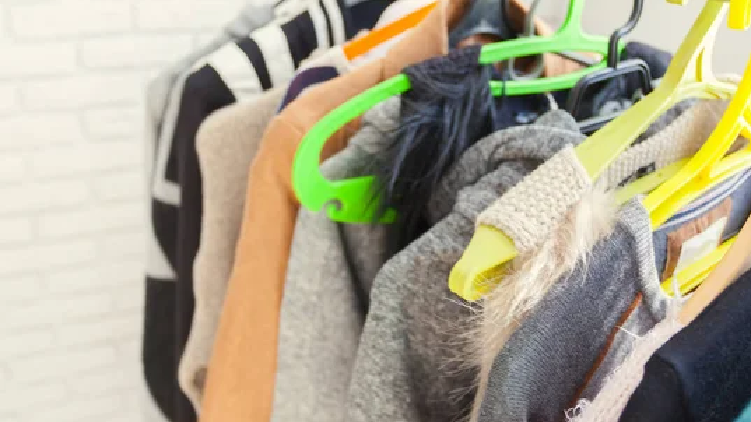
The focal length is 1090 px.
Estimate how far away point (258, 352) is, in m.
0.916
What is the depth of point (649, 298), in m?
0.713
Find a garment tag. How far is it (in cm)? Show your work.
Position in the image: (695, 238)
Opposite edges: (662, 274), (732, 203)
Span in pixels = √((732 − 662)² + (274 − 203)²) = 100 px
Physical span ≈ 7.2 cm
Depth = focal length × physical span / span in pixels = 1090 × 7.2 / 100 = 78.5 cm
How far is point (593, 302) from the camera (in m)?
0.695
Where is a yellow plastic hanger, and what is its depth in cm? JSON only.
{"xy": [631, 122], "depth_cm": 75.2}
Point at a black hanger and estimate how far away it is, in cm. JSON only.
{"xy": [617, 34], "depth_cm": 90.1}
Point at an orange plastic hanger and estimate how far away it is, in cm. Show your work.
Position in the image: (386, 32)
Opposite edges: (344, 55), (435, 4)
Span in pixels = √((435 − 344)² + (55 − 4)²) = 104 px
Physical span ≈ 9.4 cm
Depth = focal length × physical span / span in pixels = 1090 × 9.4 / 104 = 98.5 cm
